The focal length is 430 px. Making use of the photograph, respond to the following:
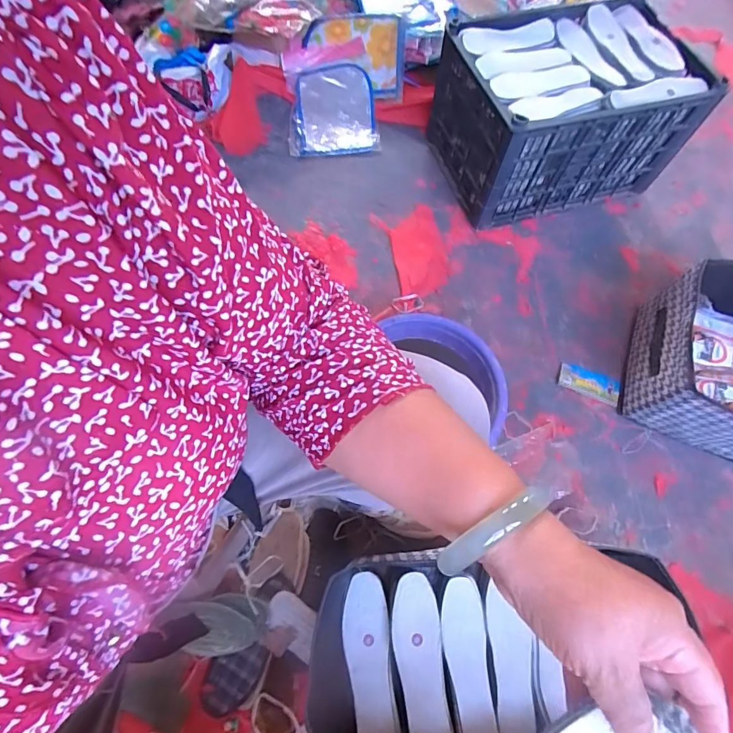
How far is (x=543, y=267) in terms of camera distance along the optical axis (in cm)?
99.3

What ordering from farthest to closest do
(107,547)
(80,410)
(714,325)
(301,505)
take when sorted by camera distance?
(714,325), (301,505), (107,547), (80,410)

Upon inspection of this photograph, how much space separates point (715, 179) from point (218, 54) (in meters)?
1.378

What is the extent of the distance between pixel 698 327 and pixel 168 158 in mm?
1002

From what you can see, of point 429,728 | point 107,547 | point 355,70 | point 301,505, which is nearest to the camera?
point 107,547

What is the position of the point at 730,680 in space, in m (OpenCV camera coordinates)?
(0.573, 0.493, 0.676)

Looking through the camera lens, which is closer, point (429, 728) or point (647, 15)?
point (429, 728)

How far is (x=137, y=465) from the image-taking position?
0.220 m

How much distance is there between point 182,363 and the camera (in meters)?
0.232

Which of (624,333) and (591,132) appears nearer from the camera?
(591,132)

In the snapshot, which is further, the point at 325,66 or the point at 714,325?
the point at 325,66

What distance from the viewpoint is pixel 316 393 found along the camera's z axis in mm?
287

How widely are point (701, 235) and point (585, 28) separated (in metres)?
0.568

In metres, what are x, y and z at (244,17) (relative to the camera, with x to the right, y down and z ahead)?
(-0.322, -0.922, 1.112)

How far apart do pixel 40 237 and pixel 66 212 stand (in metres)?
0.014

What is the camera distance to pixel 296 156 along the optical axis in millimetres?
1142

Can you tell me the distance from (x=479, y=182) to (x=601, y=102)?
0.872ft

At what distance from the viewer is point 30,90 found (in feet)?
0.465

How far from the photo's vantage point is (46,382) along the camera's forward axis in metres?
0.175

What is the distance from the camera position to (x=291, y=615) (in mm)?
666

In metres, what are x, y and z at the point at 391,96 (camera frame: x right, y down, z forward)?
(0.070, -0.743, 1.159)

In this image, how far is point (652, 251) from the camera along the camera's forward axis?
3.372ft

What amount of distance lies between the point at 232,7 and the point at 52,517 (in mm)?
1388
